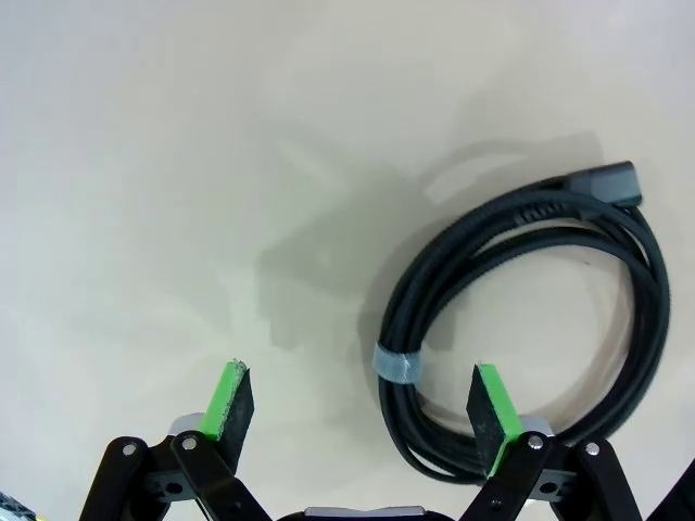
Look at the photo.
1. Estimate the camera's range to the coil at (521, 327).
I'd estimate 15.5 cm.
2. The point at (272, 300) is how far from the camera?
15.9 cm, roughly.
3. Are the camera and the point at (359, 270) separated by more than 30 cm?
No
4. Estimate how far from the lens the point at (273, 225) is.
Its depth is about 14.8 cm.
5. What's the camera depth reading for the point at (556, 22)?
11.2 cm from the camera.
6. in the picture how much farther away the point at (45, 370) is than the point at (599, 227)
Something like 5.6 cm.
